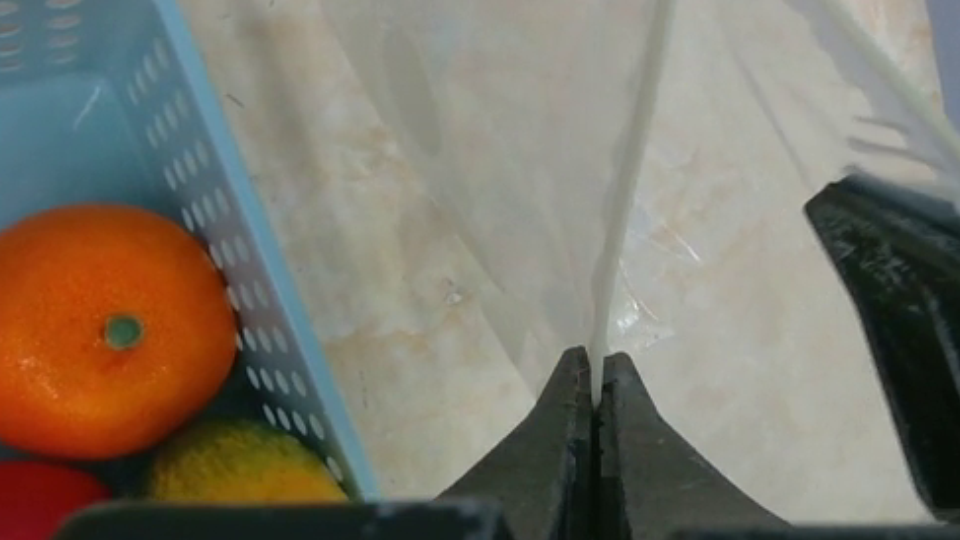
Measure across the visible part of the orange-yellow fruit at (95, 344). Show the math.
Real size ≈ 7.3 cm
Endpoints: (95, 205), (95, 458)
Size in pixels = 458 − 205 = 253 px
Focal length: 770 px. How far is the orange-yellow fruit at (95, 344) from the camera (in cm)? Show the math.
Depth = focal length × real size / size in pixels = 770 × 7.3 / 253 = 22.2 cm
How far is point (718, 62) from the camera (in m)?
0.455
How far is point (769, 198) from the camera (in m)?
0.476
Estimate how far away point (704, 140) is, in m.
0.445
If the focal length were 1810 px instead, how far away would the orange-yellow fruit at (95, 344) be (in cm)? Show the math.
Depth = focal length × real size / size in pixels = 1810 × 7.3 / 253 = 52.2 cm
